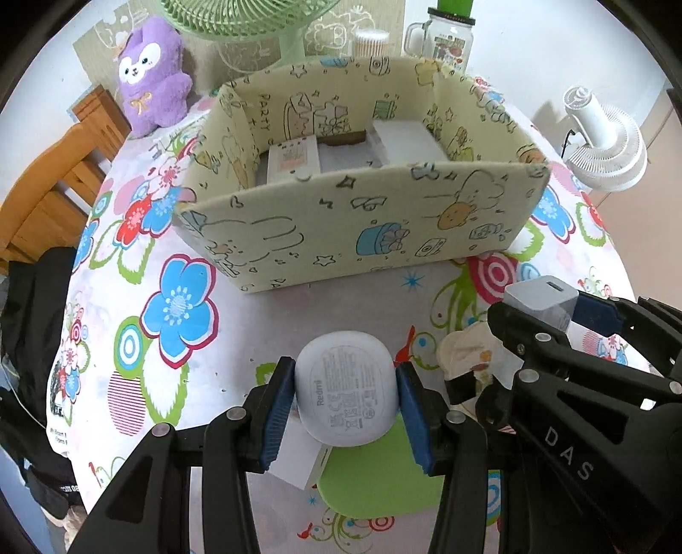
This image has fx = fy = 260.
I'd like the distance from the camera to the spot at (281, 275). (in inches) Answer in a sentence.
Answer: It's 6.4 inches away.
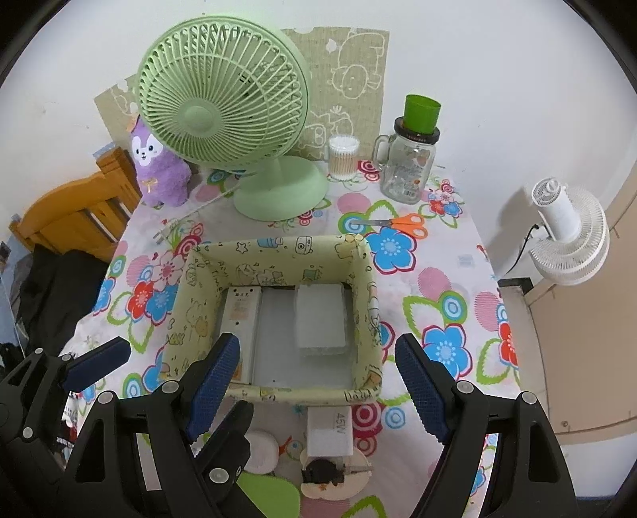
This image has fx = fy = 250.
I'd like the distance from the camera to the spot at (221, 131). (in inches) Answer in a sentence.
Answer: It's 8.5 inches away.
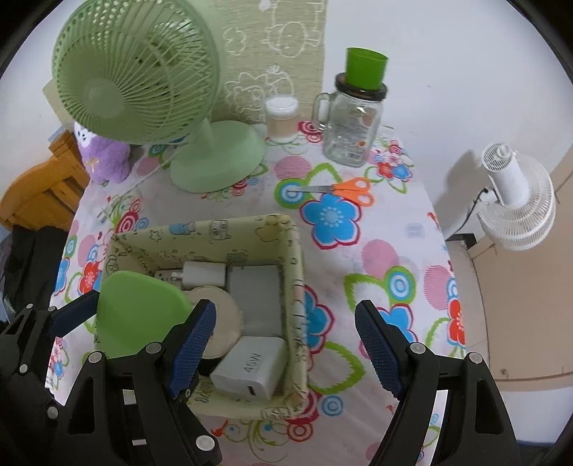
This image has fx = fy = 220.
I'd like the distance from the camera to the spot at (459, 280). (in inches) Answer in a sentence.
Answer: It's 38.5 inches away.
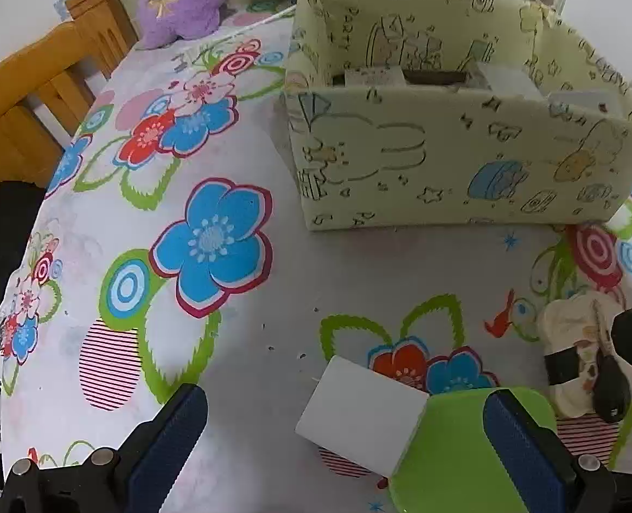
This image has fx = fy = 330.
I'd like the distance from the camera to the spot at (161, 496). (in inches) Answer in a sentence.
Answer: It's 2.7 inches away.
